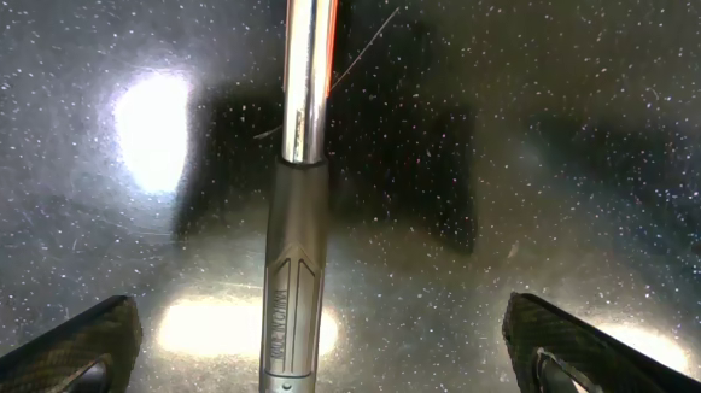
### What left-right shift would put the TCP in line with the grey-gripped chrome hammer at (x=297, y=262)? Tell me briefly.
0.7 cm left, more or less.

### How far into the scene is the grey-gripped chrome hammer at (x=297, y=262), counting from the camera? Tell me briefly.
Around 9.9 cm.

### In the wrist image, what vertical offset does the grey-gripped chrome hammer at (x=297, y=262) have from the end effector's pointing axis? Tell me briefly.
About 0.9 cm up.

